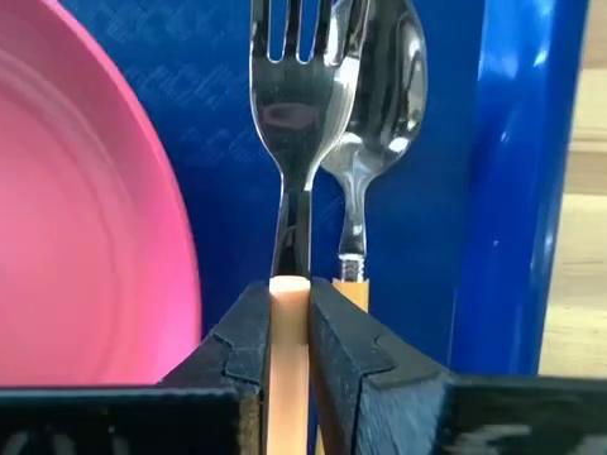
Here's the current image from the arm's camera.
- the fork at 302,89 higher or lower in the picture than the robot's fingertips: higher
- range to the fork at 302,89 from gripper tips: 6.0 centimetres
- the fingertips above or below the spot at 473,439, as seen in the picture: above
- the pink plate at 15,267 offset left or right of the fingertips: left by 10.7 centimetres
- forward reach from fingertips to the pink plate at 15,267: 5.7 centimetres
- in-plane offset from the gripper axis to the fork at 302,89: right by 0.6 centimetres and up by 5.2 centimetres
